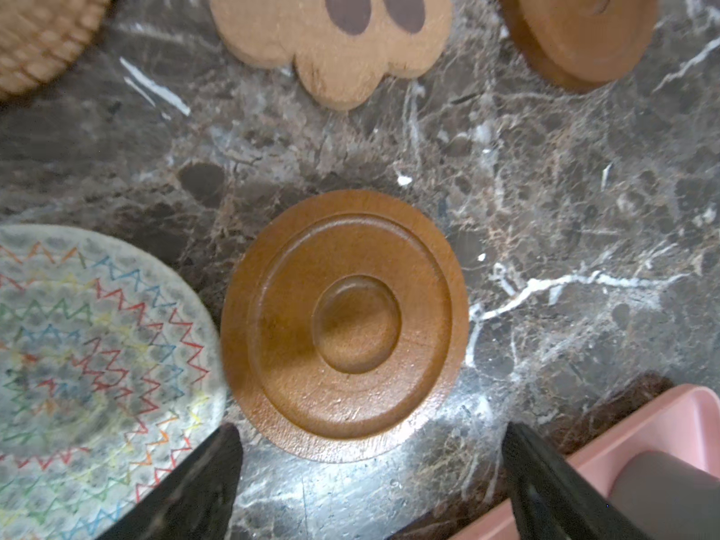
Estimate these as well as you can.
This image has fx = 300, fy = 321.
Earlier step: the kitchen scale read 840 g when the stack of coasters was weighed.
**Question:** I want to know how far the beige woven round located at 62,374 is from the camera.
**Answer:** 11 cm.

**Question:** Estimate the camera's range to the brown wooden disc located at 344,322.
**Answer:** 13 cm.

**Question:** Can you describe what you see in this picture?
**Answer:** A brown wooden disc lies on a dark marbled surface between two dark gripper fingers, with a round mat with colourful zigzag stitching, other coaster-like items and part of a pink container around it.

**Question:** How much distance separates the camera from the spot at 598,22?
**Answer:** 16 cm.

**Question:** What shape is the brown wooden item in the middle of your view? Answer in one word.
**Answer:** Round

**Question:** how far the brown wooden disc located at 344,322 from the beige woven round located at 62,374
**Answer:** 10 cm.

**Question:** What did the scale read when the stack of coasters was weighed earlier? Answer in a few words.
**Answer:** 840 g

